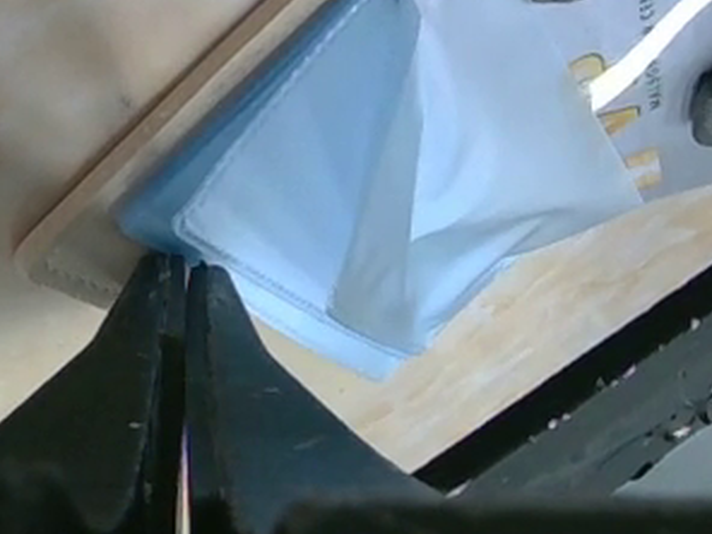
Which is the more distant of the point at <595, 97> and the point at <328, 30>?
point at <595, 97>
So how far away from us is the point at <520, 455> in this picture? Answer in cm. Number only.
35
What's the distance to the point at <362, 128> from the camera position? Answer in cm. Number only.
15
Range to the point at <184, 37>? Answer in cm. Number only.
12
Find the distance between the point at <431, 27> and the camera. Answer in cm. Number only.
14
